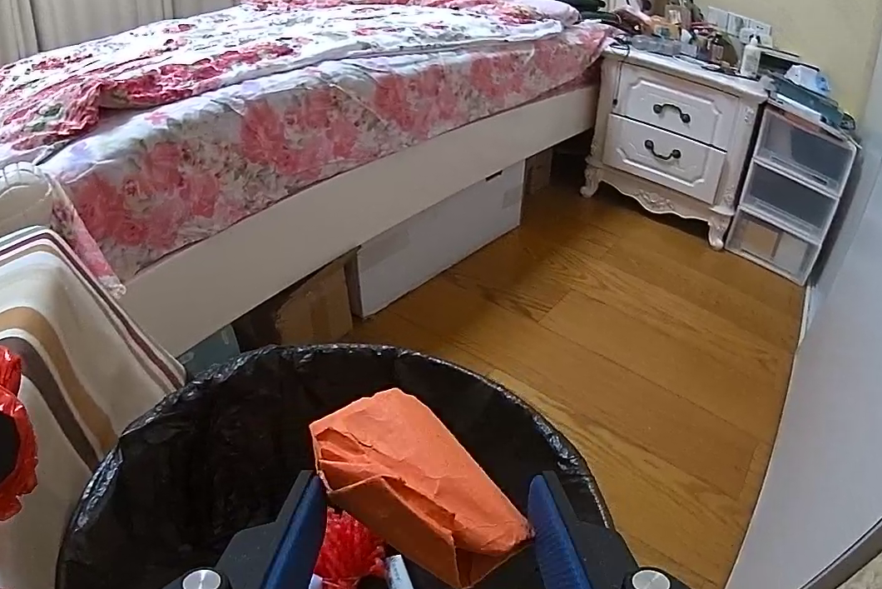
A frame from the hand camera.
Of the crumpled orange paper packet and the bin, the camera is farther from the bin.
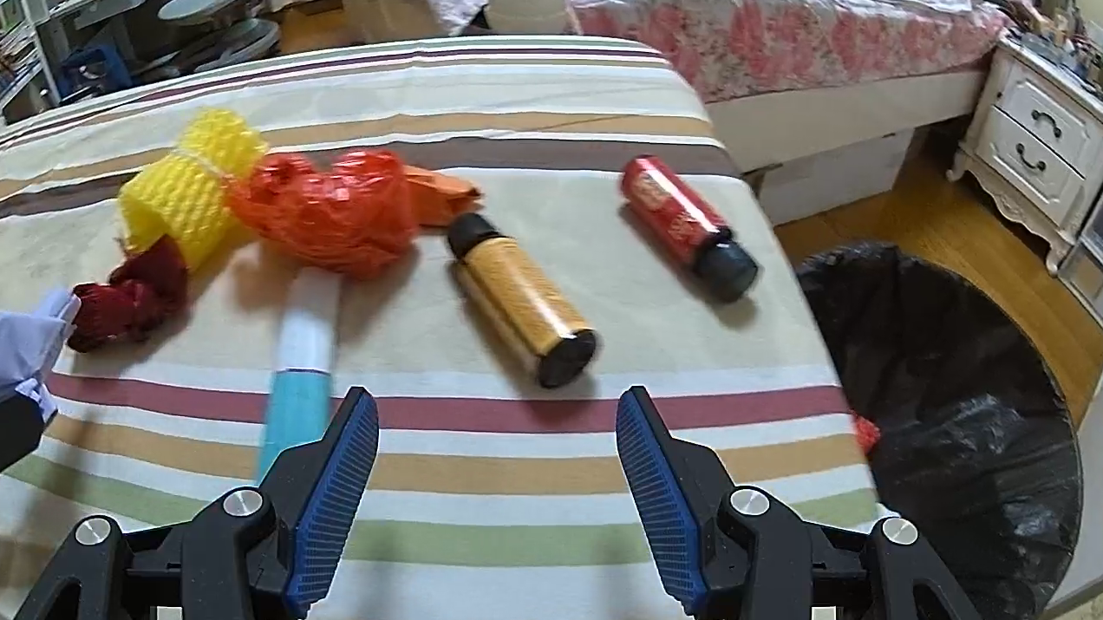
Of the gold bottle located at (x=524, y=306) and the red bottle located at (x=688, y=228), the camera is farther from the red bottle.
